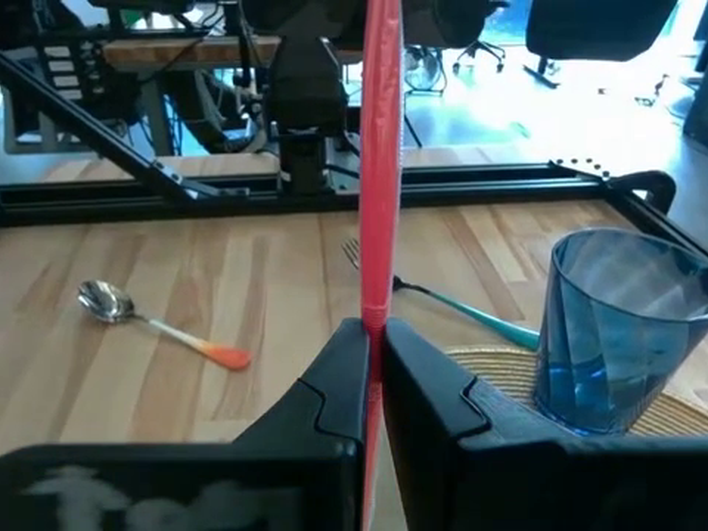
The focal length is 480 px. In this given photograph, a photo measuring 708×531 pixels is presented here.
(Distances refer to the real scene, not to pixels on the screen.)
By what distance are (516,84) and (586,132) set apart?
1.104m

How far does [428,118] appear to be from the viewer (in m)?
3.264

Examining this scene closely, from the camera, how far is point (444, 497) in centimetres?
6.7

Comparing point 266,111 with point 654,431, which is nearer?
point 654,431

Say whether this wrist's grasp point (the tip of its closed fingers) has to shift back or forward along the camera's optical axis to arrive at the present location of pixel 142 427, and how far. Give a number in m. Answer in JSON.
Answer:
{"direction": "forward", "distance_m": 0.203}

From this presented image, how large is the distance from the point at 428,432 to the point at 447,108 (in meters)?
3.626

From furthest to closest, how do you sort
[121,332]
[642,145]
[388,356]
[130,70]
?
[642,145], [130,70], [121,332], [388,356]

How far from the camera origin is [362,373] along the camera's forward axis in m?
0.078

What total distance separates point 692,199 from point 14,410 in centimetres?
281.2

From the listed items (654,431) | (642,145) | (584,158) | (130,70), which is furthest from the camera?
(642,145)

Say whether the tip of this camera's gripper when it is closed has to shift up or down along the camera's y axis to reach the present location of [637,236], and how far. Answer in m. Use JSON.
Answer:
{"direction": "up", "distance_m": 0.036}

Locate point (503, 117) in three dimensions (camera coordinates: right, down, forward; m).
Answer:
(1.018, -1.012, 3.300)

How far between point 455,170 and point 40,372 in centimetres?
48.9

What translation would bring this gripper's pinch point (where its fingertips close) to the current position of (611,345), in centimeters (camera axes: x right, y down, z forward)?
(13.0, 2.5, 15.0)

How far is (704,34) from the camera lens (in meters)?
3.654

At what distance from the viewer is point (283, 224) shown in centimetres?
53.1

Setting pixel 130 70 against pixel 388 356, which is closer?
pixel 388 356

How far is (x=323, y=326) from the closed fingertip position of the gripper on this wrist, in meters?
0.292

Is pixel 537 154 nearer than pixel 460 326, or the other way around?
pixel 460 326

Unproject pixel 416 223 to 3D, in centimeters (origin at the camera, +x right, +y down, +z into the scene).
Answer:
(6.9, -4.7, 53.8)

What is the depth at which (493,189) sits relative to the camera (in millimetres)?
570

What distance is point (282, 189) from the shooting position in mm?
551

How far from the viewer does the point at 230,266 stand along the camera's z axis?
466 mm

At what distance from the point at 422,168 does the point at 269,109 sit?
0.226 meters

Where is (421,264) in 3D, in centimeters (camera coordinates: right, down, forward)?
(6.5, -0.1, 47.3)

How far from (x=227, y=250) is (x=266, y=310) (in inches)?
4.22

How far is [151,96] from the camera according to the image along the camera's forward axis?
1492 mm
